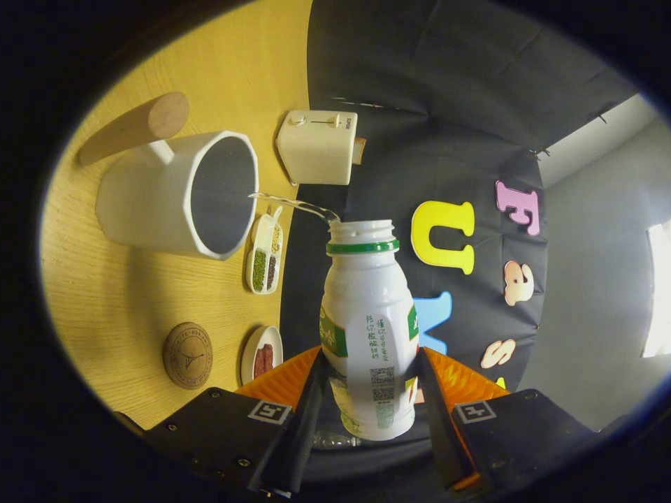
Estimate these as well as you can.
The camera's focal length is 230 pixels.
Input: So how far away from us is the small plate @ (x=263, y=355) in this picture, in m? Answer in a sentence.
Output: The small plate @ (x=263, y=355) is at a depth of 0.409 m.
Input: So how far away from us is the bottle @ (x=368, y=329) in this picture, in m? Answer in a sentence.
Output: The bottle @ (x=368, y=329) is at a depth of 0.101 m.
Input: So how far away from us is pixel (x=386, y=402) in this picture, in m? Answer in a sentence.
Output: Pixel (x=386, y=402) is at a depth of 0.103 m.
